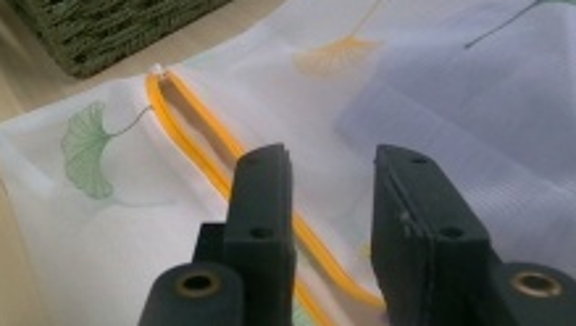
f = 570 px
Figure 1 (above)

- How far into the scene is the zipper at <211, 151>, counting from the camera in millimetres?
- about 269 mm
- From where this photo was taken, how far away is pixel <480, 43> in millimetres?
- about 237 mm
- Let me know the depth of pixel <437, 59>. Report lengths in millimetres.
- about 242 mm
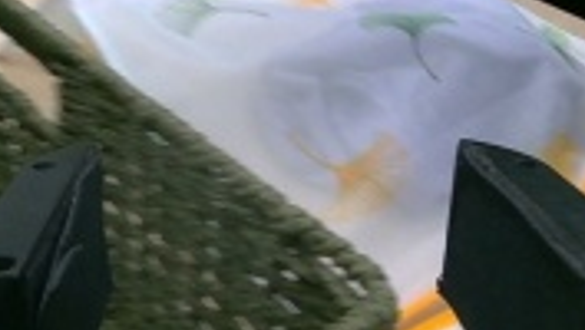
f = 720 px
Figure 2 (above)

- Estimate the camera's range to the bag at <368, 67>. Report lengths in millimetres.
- about 383 mm
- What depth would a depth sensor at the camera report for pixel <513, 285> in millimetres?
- about 87 mm
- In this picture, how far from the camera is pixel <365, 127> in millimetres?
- about 372 mm
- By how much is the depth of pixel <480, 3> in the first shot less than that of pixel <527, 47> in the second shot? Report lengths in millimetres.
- 164 mm
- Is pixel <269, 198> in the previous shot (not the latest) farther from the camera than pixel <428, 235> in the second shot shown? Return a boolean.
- false
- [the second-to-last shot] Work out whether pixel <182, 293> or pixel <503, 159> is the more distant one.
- pixel <503, 159>
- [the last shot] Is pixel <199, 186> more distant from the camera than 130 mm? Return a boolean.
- true
